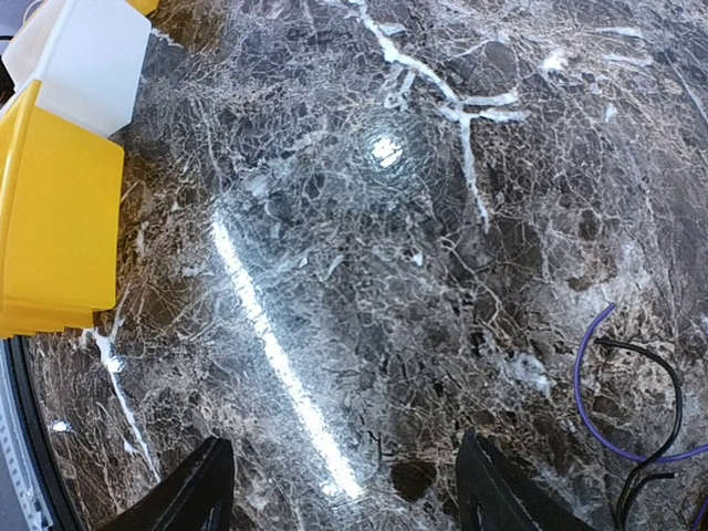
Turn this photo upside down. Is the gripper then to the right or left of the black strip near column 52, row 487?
Left.
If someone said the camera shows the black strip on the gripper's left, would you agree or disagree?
Agree.
